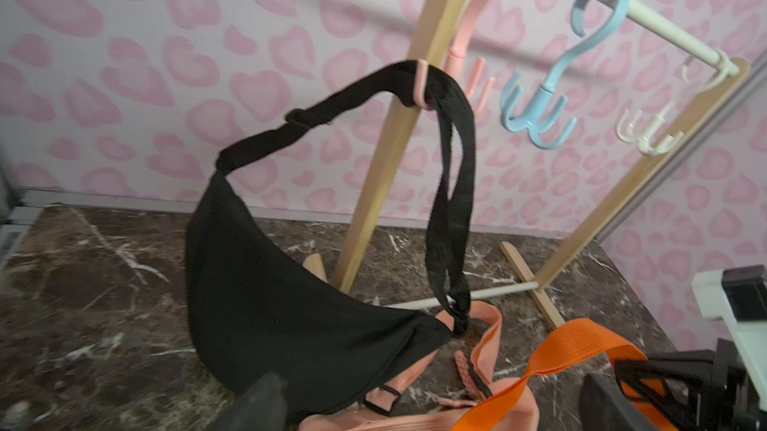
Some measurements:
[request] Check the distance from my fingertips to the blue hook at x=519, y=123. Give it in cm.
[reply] Roughly 24.6 cm.
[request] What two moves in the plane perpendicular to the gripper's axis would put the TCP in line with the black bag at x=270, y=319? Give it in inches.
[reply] Move 6.7 in to the left and 6.8 in down.
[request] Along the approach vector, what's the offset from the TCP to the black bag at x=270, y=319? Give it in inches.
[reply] About 7.7 in along the axis.
